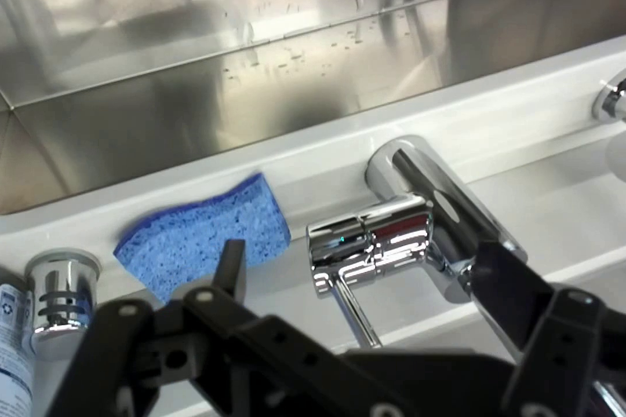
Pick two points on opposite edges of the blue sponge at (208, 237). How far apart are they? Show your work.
Actual span ≈ 10.7 cm
Edges: (128, 271), (279, 208)
Span in pixels = sqrt((279 - 128)^2 + (271 - 208)^2) = 164 px
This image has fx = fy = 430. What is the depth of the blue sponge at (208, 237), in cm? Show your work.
Distance = focal length * actual span / span in pixels = 430 * 10.7 / 164 = 28.1 cm
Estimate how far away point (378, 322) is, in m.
0.290
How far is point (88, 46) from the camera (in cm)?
35.9
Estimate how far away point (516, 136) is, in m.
0.339
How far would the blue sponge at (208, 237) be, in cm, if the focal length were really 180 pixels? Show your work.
Distance = focal length * actual span / span in pixels = 180 * 10.7 / 164 = 11.7 cm
